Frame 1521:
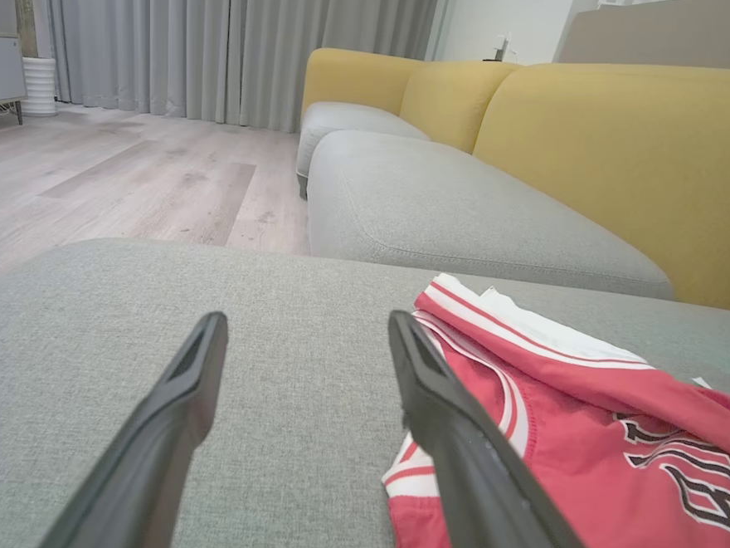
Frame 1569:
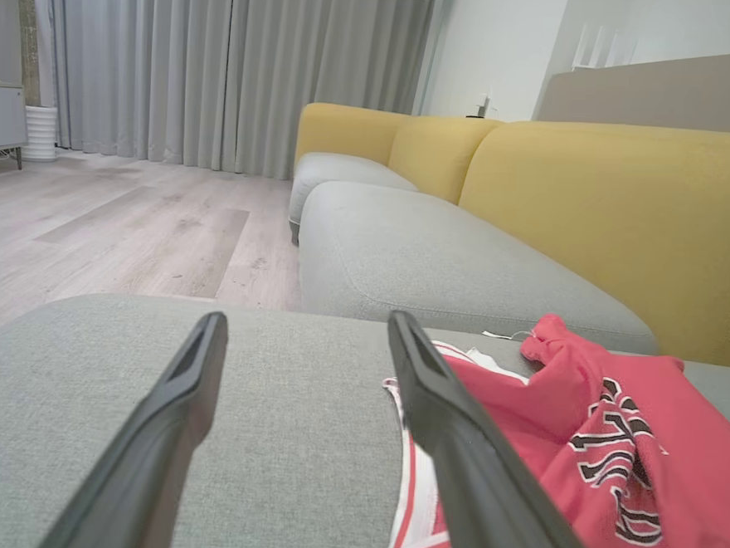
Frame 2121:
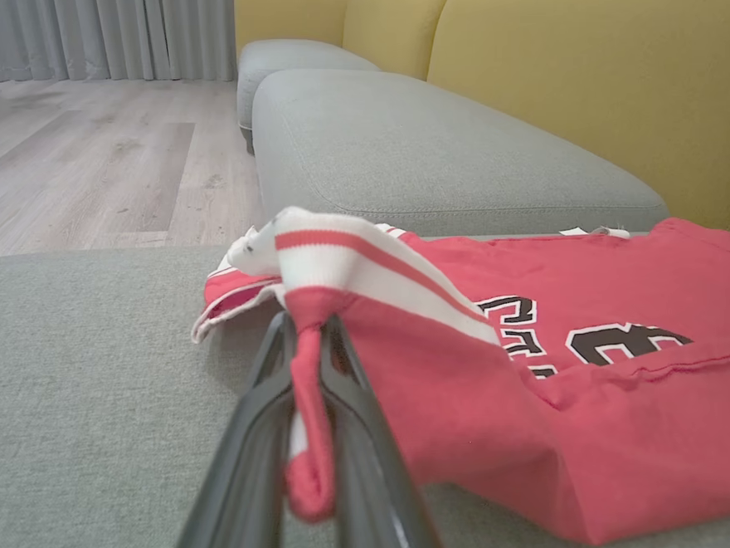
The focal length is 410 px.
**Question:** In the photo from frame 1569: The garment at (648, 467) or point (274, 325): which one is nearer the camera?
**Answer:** The garment at (648, 467)

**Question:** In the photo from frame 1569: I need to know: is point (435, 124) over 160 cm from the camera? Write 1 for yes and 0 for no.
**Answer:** 1

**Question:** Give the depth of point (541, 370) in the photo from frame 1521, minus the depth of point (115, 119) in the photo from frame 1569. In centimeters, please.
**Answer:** -295.3 cm

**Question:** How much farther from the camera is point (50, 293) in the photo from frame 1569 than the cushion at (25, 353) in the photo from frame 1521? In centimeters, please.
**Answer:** 80.7 cm

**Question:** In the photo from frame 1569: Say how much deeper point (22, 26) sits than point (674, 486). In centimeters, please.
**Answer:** Approximately 207.9 cm

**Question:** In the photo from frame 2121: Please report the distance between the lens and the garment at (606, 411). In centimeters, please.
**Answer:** Approximately 19.4 cm

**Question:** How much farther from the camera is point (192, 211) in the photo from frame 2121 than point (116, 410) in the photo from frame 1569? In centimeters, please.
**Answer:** 94.9 cm

